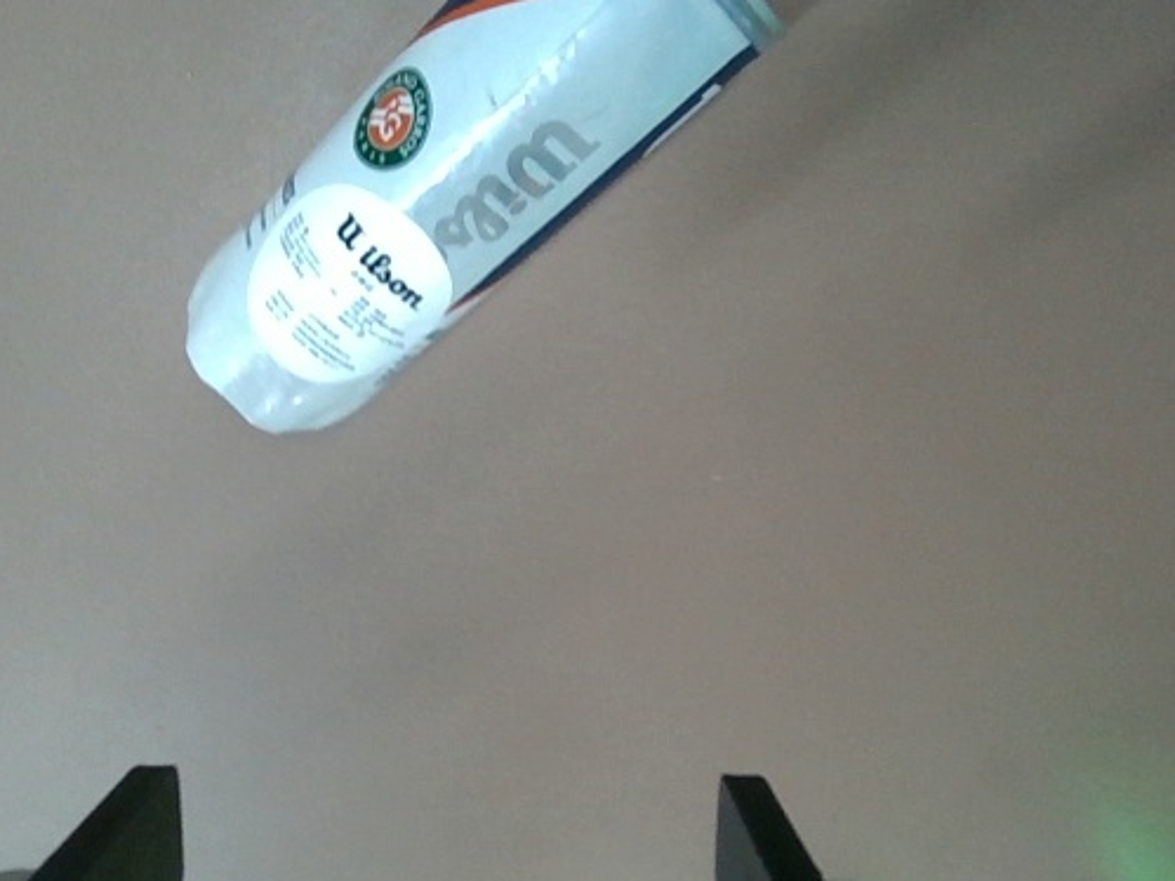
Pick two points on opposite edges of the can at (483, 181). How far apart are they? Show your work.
True size ≈ 6.7 cm
Opposite edges: (385, 71), (539, 243)
Size in the image = √((539 - 385)² + (243 - 71)²) = 231 px
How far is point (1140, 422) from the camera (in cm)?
33.8
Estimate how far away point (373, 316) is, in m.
0.294
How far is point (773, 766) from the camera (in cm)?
46.1
